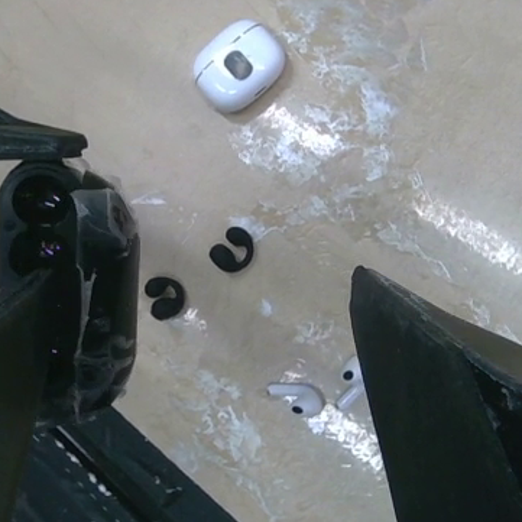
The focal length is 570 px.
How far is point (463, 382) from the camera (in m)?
0.08
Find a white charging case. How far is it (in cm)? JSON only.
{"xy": [242, 62], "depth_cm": 33.2}
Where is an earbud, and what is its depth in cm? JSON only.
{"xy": [221, 258], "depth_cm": 33.4}
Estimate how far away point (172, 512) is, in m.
0.33
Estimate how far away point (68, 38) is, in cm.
40.6
